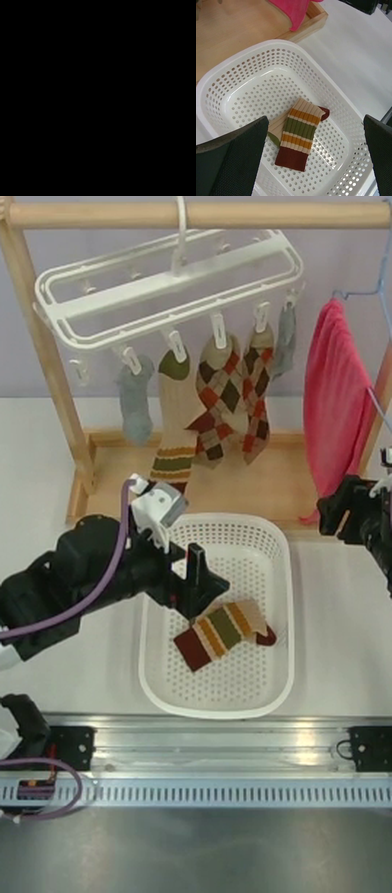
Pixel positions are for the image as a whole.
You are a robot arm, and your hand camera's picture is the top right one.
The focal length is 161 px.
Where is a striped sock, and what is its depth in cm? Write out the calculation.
Location: (299, 138)
Edge pixels: (286, 167), (311, 103)
Size in pixels = sqrt((311 - 286)^2 + (167 - 103)^2) = 69 px
True size: about 15.3 cm
Distance = focal length * true size / size in pixels = 161 * 15.3 / 69 = 35.7 cm
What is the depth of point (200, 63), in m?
0.360
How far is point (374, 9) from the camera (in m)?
0.231
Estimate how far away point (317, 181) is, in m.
0.358
